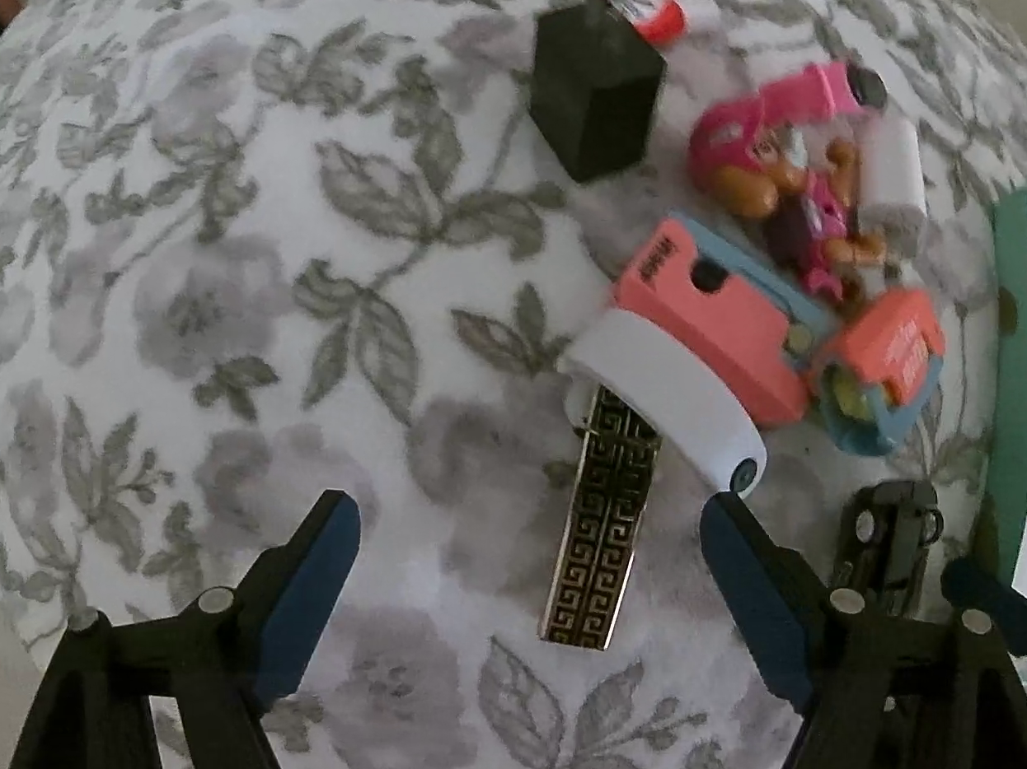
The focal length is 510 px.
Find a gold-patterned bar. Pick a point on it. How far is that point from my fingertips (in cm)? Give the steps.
Where the fingertips would meet: at (525, 495), depth ~ 13.1 cm
Gold-patterned bar: at (598, 523), depth ~ 13.2 cm
Forward = object depth - fingertip depth = 13.2 - 13.1 = 0.1 cm
Right of the fingertips ~ 2.0 cm
Down from the fingertips ~ 0.8 cm
Straight-line distance = sqrt(forward**2 + right**2 + down**2) = sqrt(0.1**2 + 2.0**2 + 0.8**2) = 2.2 cm
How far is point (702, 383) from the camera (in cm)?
11.3
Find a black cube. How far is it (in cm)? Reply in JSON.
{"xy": [598, 86], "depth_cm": 12.5}
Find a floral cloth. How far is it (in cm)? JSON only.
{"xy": [199, 292], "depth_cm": 16.5}
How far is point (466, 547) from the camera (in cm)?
15.0
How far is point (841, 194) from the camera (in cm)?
14.7
